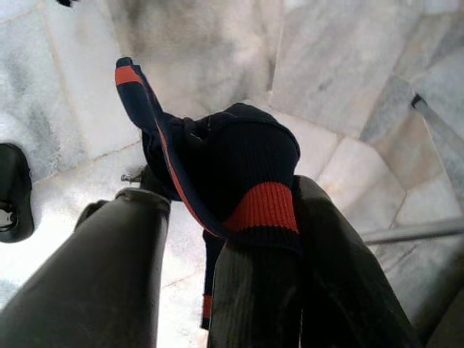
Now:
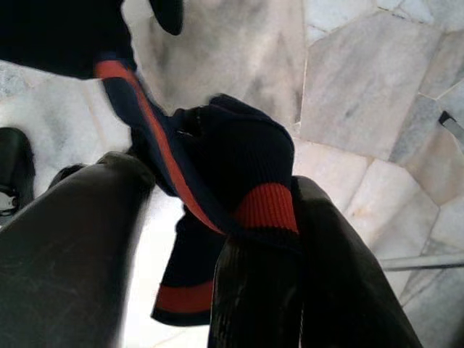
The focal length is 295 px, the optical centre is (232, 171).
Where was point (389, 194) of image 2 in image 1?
[358, 174]
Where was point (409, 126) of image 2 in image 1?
[382, 106]
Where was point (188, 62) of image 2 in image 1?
[160, 18]
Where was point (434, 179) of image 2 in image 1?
[403, 162]
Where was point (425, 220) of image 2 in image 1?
[392, 202]
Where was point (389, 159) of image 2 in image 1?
[360, 138]
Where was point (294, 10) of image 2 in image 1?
out of view
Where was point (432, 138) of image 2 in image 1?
[404, 120]
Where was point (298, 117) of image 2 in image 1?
[269, 86]
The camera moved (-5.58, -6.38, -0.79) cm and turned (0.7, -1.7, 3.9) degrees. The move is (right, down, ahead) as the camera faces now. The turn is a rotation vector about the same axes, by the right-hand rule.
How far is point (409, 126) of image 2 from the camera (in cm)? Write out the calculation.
In image 1: (382, 106)
Lens distortion: small
Without the rotation = (382, 106) rotated by (-0.7, 1.7, -3.9) degrees = (388, 98)
Shift in y = 98 - 126 = -28 px
Pixels from centre = 98 - 171 = -73 px
Depth = (focal length * move down - pixels from centre * move ahead) / shift = (295 * (-6.38) - (-73) * (-0.79)) / (-28) = (-1882.1 - 57.67) / (-28) = -1939.77 / (-28) = 69.3 cm
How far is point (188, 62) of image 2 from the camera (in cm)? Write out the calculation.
In image 1: (160, 18)
Lens distortion: small
Without the rotation = (160, 18) rotated by (-0.7, 1.7, -3.9) degrees = (160, 28)
Shift in y = 28 - 62 = -34 px
Pixels from centre = 28 - 171 = -143 px
Depth = (focal length * move down - pixels from centre * move ahead) / shift = (295 * (-6.38) - (-143) * (-0.79)) / (-34) = (-1882.1 - 112.97) / (-34) = -1995.07 / (-34) = 58.7 cm
